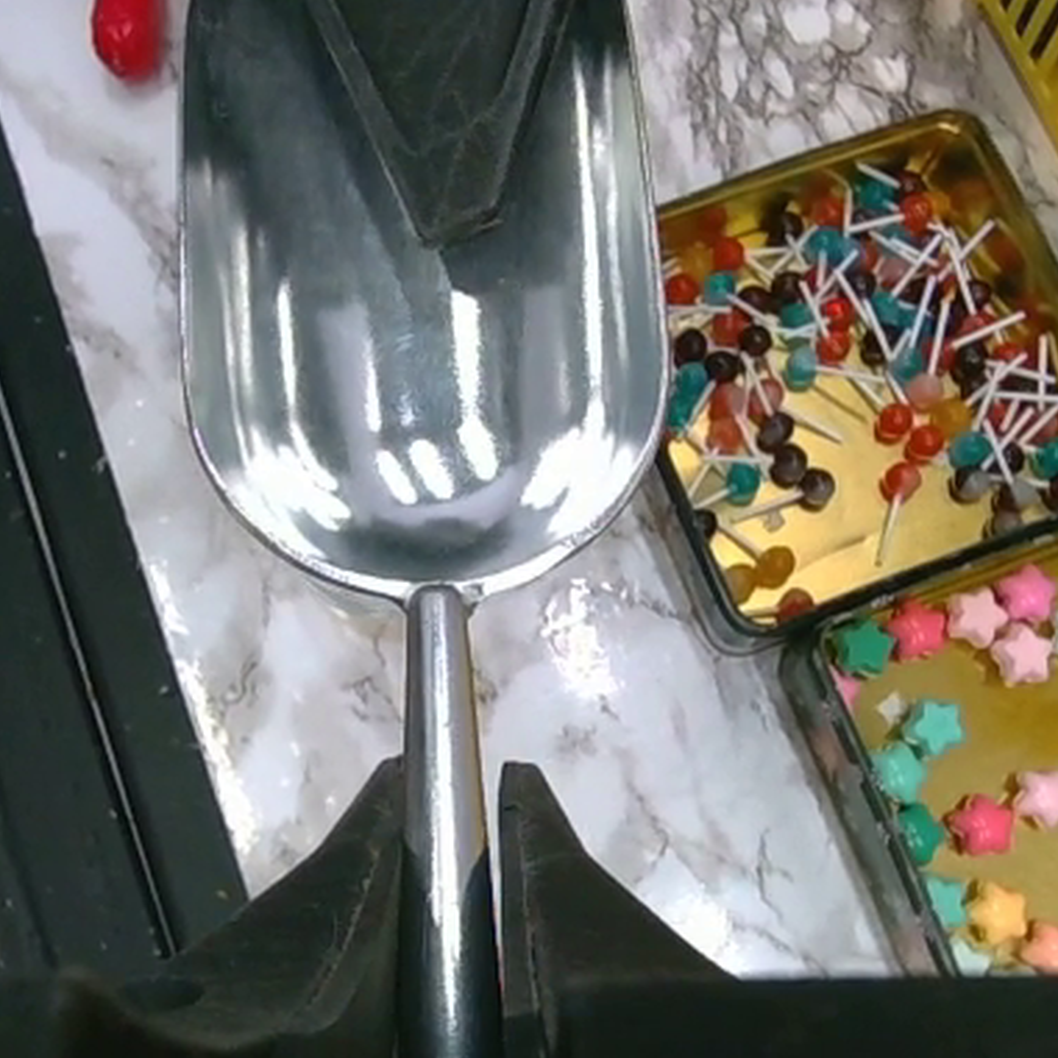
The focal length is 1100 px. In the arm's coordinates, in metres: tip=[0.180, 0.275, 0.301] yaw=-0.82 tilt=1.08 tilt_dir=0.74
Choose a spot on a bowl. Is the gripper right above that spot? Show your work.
Bowl: at (407, 304)
Where the gripper would land: (466, 788)
Offset right in the picture ≈ -0.007 m
Offset up in the picture ≈ 0.058 m
Picture right, in the arm's axes = (cos(yaw), sin(yaw)) = (cos(-0.82), sin(-0.82)) = (0.682, -0.731)
Picture up, in the arm's axes = (-sin(yaw), cos(yaw)) = (0.731, 0.682)
Move = offset right * picture right + offset up * picture up = -0.007 * (0.682, -0.731) + 0.058 * (0.731, 0.682) = (0.038, 0.045) m
New position = tip + move = (0.180, 0.275) + (0.038, 0.045) = (0.218, 0.320) m
Distance to move = sqrt(0.038^2 + 0.045^2) = 0.059 m
Lined up (within 0.02 m)? 0.059 >= 0.02, so no
